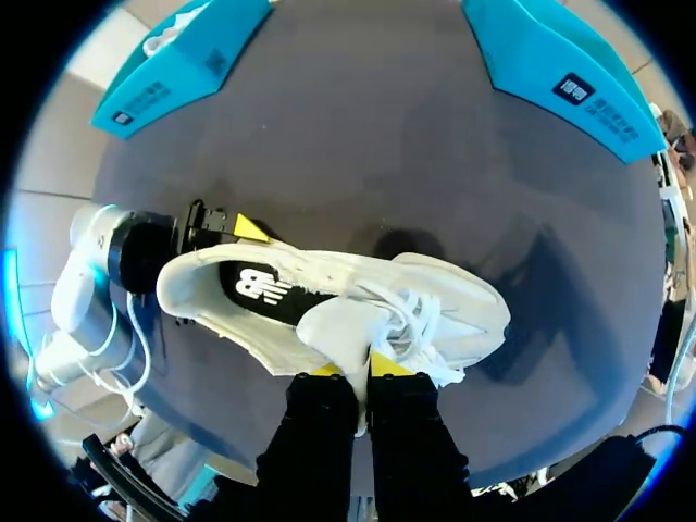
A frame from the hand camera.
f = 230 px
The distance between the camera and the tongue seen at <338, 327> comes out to 11.3 cm.
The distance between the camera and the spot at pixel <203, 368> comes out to 24.5 cm.
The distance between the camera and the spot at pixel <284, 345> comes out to 16.0 cm.
